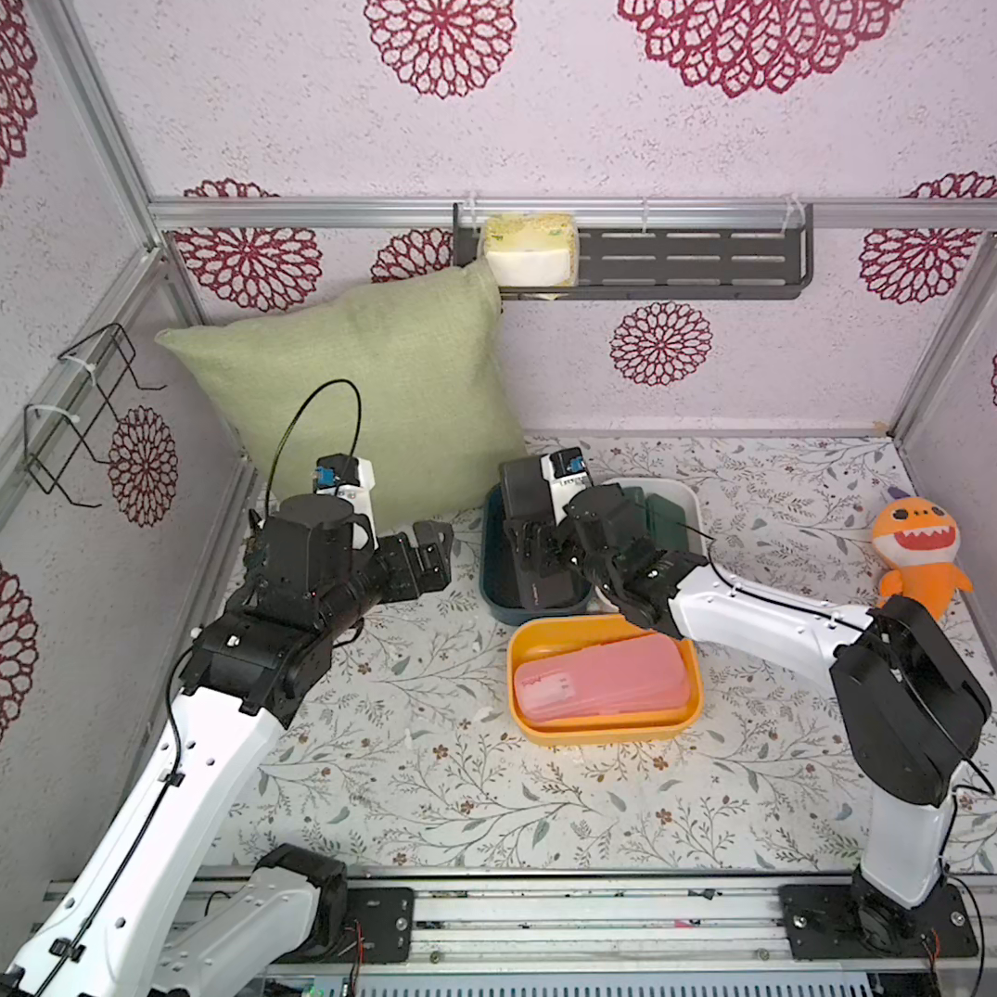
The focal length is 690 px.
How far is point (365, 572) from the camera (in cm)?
61.6
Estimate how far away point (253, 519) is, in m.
1.06
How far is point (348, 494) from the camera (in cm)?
63.8
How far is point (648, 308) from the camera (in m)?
1.10
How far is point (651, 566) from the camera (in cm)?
70.1
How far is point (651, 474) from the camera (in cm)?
118.9
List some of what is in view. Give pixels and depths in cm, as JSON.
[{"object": "yellow white sponge", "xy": [522, 249], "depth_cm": 92.1}]
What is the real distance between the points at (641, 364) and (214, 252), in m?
0.69
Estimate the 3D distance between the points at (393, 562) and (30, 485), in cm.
40.4
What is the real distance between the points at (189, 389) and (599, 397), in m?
0.66
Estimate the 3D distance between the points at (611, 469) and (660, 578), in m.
0.54
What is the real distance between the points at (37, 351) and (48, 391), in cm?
4.6
